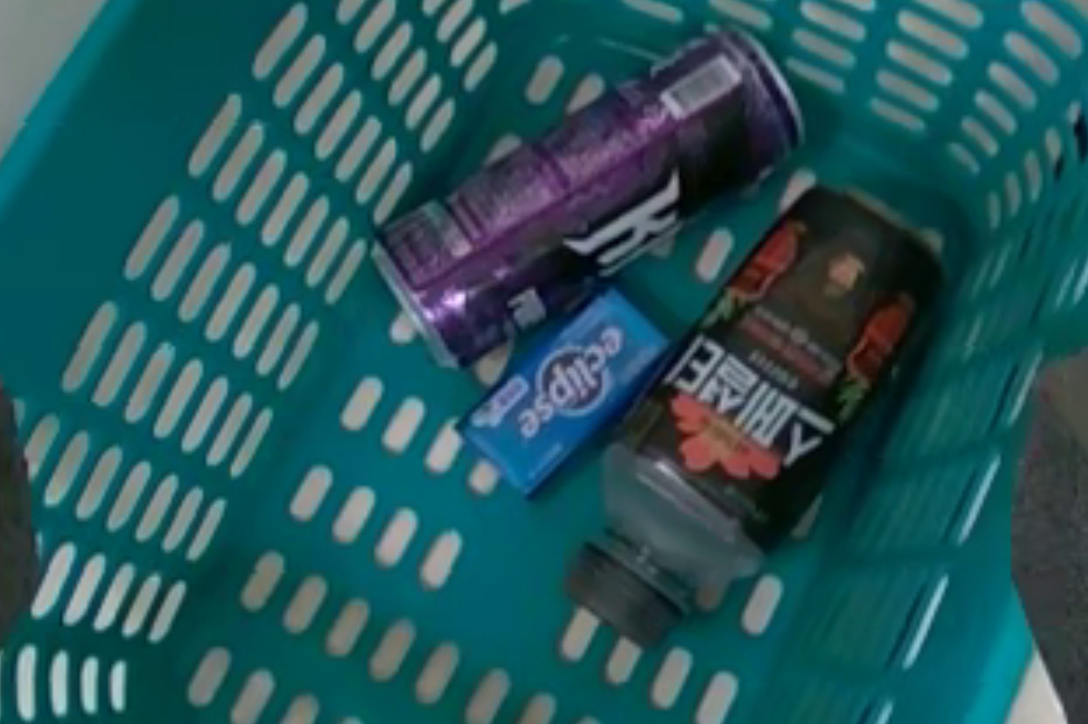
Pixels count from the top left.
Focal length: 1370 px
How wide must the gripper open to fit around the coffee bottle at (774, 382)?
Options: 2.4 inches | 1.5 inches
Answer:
2.4 inches
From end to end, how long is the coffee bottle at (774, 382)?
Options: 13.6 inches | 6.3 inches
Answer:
6.3 inches
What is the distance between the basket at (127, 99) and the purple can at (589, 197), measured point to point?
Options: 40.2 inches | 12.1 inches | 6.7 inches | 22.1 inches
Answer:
6.7 inches
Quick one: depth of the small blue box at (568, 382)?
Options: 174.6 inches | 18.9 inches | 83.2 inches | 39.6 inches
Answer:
18.9 inches
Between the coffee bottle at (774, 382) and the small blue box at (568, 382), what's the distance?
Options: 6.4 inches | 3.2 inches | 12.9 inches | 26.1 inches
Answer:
3.2 inches
